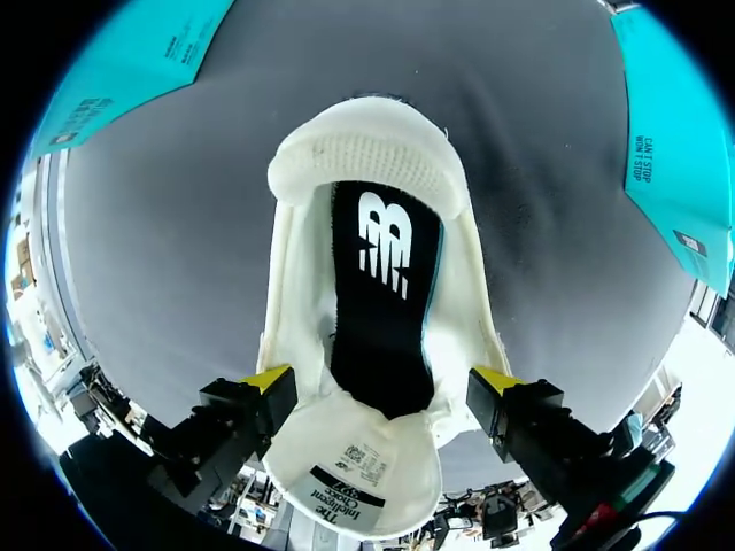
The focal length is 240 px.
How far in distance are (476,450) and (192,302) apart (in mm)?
432

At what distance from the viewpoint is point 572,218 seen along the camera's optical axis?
15.4 centimetres

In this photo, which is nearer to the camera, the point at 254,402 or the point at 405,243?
the point at 254,402

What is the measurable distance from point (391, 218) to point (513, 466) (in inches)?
22.73

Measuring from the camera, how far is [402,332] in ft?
0.477

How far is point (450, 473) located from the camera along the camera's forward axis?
0.336 m

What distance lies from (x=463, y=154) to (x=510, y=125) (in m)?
0.046

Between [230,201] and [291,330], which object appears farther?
[230,201]

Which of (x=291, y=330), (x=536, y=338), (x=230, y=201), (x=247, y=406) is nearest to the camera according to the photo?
(x=247, y=406)

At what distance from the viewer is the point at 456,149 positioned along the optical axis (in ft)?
0.450

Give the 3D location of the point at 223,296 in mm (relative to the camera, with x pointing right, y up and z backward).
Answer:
(-144, -13, -180)

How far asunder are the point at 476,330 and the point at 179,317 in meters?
0.279

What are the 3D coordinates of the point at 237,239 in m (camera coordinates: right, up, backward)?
(-0.115, 0.033, -0.160)

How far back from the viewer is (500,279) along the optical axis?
6.93 inches

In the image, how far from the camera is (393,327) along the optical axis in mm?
146

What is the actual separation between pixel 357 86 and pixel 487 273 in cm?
16.4

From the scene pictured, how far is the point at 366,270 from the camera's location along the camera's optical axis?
13.6 centimetres

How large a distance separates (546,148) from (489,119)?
0.051m

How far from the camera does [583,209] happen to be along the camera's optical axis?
0.150 metres

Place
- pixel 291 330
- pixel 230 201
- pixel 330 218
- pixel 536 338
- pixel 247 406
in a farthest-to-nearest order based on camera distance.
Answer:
pixel 536 338 > pixel 230 201 > pixel 330 218 > pixel 291 330 > pixel 247 406

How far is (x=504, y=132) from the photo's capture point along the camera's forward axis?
0.130 metres

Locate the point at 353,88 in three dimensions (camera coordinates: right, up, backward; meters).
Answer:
(-0.021, 0.126, -0.119)

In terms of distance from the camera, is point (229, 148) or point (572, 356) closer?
point (229, 148)
